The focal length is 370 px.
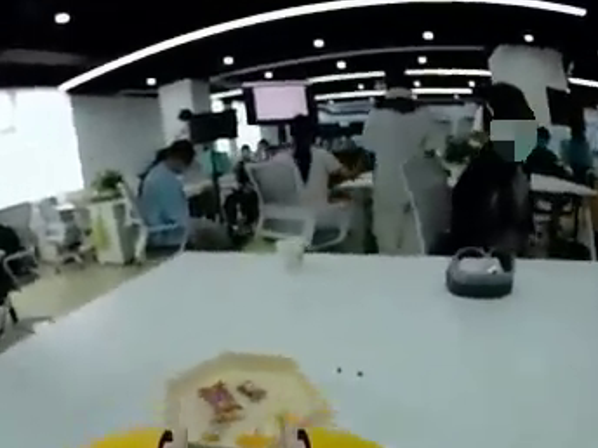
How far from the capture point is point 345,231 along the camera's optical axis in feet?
7.762

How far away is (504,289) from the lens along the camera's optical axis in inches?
30.27

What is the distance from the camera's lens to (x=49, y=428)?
0.389 metres

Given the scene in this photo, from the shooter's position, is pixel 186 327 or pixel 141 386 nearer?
pixel 141 386

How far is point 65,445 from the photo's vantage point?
1.183ft

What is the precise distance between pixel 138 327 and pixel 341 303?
46.3cm

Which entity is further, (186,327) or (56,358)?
(186,327)

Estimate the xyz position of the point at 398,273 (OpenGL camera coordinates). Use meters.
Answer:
(0.281, -0.132, -0.995)

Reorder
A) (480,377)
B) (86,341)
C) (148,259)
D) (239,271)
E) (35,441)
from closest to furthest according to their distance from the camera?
(35,441) → (480,377) → (86,341) → (239,271) → (148,259)

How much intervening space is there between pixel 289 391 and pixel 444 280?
613mm

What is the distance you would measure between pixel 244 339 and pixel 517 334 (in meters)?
0.555

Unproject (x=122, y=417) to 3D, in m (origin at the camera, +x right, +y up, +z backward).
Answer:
(-0.250, -0.284, -0.438)

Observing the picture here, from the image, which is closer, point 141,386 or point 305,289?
point 141,386

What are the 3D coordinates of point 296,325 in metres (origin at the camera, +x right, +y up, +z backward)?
(-0.002, -0.206, -0.732)

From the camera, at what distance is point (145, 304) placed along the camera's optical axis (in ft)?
2.788

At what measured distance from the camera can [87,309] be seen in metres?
0.822

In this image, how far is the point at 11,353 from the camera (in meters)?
0.580

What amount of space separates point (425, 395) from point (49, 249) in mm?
4574

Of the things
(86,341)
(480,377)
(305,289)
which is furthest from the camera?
(305,289)

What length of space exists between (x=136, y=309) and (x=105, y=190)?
3557mm

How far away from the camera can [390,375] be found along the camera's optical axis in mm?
545

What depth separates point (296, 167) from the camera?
2.220 metres

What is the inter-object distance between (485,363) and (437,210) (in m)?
0.720
